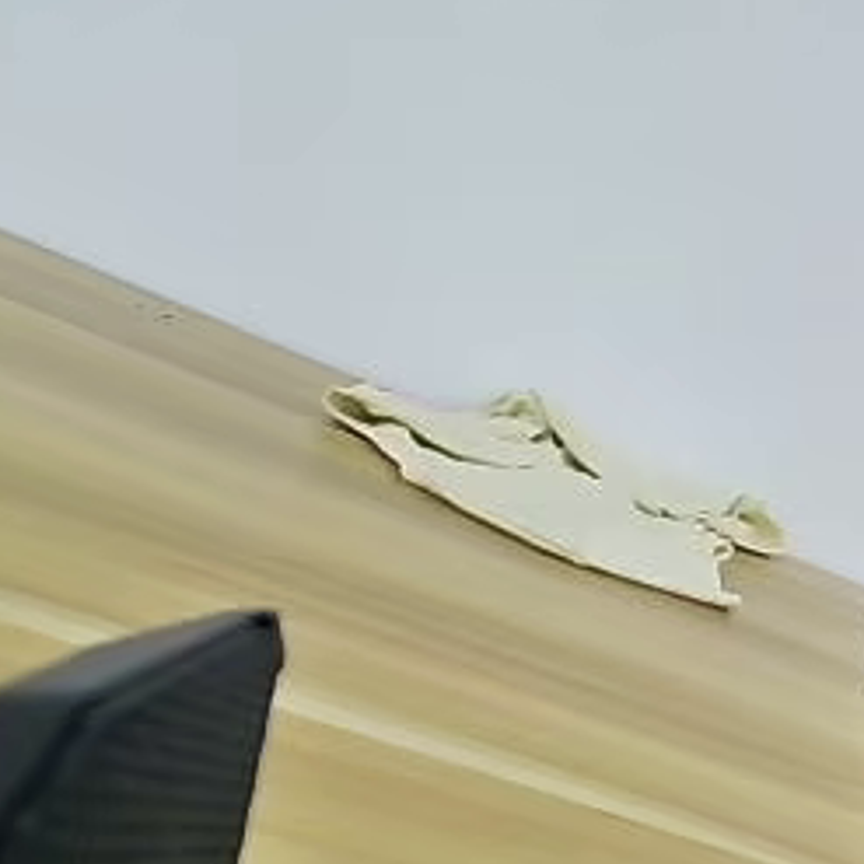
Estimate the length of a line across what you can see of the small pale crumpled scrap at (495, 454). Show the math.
Real size ≈ 22.1 cm
Endpoints: (352, 385), (726, 566)
Size in pixels = sqrt((726 - 352)^2 + (566 - 385)^2) = 415 px
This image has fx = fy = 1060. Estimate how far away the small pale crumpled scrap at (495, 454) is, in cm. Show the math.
Distance = focal length * real size / size in pixels = 1060 * 22.1 / 415 = 56.4 cm
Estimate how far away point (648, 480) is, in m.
0.608
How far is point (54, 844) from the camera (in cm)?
6.3
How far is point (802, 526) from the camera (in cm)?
67.3
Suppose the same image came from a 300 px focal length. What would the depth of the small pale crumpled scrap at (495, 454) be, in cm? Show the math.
Distance = focal length * real size / size in pixels = 300 * 22.1 / 415 = 16.0 cm
